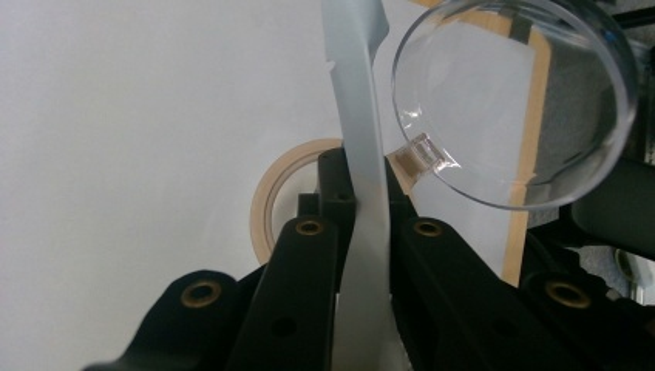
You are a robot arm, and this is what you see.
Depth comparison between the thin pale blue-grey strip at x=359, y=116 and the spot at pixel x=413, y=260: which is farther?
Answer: The thin pale blue-grey strip at x=359, y=116
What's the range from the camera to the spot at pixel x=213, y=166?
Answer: 24.6 centimeters
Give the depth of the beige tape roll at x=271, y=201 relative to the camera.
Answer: 15.4 centimeters
